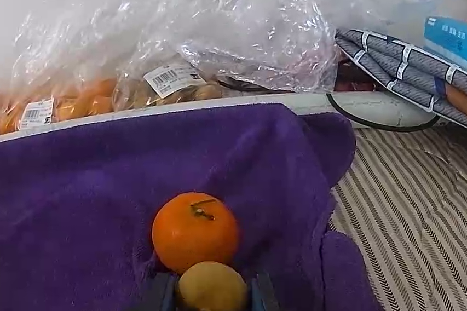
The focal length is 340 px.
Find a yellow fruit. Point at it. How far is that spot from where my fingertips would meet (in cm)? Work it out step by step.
Where the fingertips would meet: pixel (214, 291), depth ≈ 12.9 cm
Yellow fruit: pixel (212, 295), depth ≈ 10.8 cm
Ahead = object depth - fingertip depth = 10.8 - 12.9 = -2.1 cm
Right of the fingertips ≈ -0.1 cm
Down from the fingertips ≈ -0.4 cm
Distance = √(ahead² + right² + down²) = √((-2.1)² + (-0.1)² + (-0.4)²) = 2.1 cm
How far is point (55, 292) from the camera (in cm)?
17.4
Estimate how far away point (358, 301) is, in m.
0.118
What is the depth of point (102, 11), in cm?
33.4
